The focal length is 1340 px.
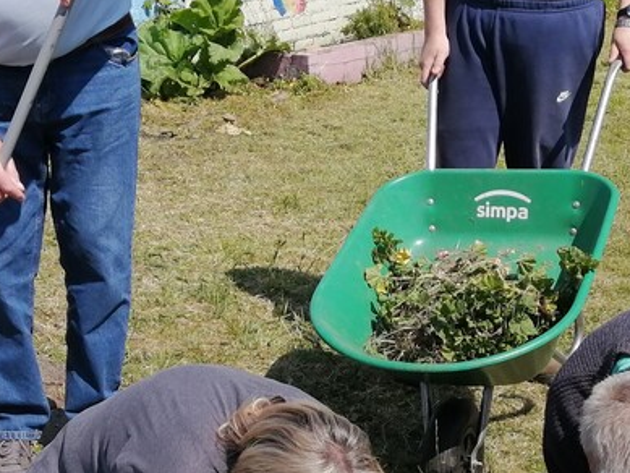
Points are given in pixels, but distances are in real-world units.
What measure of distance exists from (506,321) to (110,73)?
1.12 meters

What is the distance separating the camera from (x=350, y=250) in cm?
340

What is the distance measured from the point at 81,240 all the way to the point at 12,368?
0.36m

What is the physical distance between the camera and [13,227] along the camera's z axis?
3.17m

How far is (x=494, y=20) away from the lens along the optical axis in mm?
3830

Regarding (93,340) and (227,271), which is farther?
(227,271)

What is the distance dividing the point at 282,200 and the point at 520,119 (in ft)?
6.23

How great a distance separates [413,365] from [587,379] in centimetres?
39

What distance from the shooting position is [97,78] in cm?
315

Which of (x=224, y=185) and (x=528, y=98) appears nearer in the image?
(x=528, y=98)

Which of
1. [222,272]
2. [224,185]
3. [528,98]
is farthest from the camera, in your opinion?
[224,185]

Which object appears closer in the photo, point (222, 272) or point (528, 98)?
point (528, 98)

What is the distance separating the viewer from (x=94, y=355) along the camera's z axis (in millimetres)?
3329

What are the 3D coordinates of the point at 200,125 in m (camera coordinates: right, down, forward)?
(-0.59, -0.57, 6.89)

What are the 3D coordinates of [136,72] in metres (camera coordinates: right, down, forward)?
(-0.44, -0.41, 3.30)

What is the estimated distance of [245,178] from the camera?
6.01 m

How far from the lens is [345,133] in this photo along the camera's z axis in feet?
22.3

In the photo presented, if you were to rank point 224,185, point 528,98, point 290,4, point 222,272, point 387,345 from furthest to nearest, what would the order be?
1. point 290,4
2. point 224,185
3. point 222,272
4. point 528,98
5. point 387,345

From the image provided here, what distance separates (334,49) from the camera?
8.04 metres

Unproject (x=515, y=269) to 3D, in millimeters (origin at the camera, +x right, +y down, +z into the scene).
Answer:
(530, 87, 3528)

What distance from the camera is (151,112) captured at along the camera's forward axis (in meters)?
7.10

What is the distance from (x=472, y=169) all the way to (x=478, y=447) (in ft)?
2.90

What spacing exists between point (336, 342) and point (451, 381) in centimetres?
27
